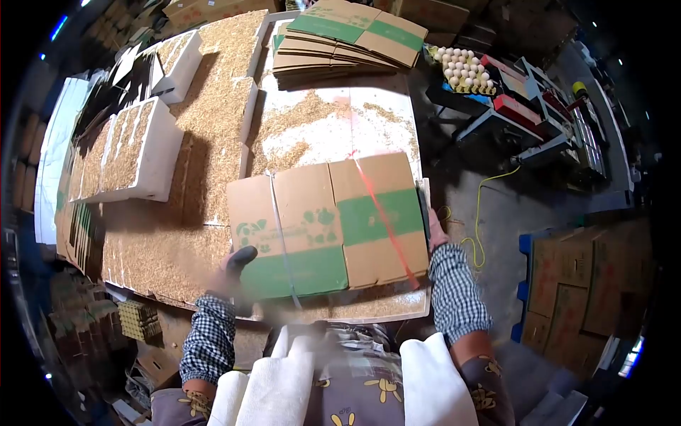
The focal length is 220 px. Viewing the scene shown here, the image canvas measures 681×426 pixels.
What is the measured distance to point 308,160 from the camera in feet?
1.991

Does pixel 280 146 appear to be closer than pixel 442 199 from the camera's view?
Yes

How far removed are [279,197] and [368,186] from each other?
0.191 metres

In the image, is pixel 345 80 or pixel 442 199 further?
pixel 442 199

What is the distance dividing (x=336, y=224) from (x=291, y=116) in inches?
15.48

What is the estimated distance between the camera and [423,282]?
58.7 cm

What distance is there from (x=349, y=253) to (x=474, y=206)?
1278mm

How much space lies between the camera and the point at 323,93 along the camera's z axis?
2.089 ft

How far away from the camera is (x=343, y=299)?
1.874 feet

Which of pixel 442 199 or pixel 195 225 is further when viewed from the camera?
pixel 442 199

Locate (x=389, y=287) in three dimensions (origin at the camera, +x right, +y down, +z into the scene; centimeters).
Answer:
(15.3, 21.3, 58.3)

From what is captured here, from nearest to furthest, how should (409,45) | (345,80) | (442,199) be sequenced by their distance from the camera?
(409,45) → (345,80) → (442,199)

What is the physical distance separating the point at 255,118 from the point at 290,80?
170 mm

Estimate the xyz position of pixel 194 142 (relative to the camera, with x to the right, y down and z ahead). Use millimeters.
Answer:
(-432, -215, 538)

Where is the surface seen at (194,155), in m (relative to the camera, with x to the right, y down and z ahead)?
(-0.425, -0.172, 0.534)

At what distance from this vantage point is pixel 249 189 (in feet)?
1.491

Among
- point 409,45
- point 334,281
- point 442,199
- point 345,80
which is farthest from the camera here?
point 442,199

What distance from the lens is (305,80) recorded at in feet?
1.985

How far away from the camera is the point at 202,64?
0.568 meters

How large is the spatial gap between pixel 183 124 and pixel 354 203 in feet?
1.959

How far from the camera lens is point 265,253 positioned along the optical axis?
447 millimetres

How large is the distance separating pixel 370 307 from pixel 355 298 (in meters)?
0.053

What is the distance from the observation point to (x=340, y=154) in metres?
0.616
